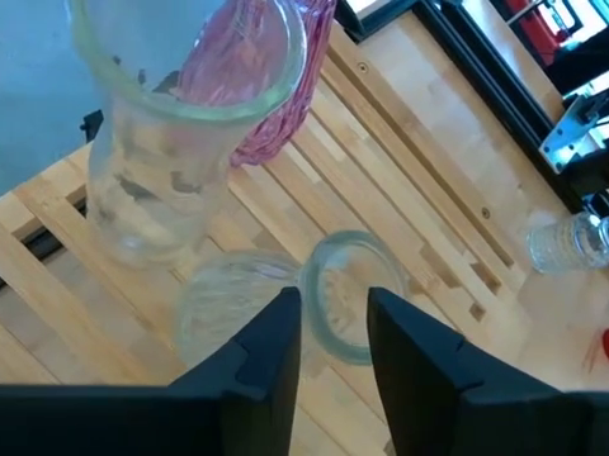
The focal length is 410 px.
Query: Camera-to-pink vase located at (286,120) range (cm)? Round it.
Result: 20 cm
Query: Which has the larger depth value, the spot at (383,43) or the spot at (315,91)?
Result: The spot at (383,43)
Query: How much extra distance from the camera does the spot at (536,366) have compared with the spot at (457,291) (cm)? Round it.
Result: 25 cm
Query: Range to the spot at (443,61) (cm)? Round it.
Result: 60 cm
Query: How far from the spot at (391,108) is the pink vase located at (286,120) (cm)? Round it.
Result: 12 cm
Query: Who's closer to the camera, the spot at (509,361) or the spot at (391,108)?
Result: The spot at (391,108)
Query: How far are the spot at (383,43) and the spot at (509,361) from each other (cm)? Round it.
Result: 44 cm
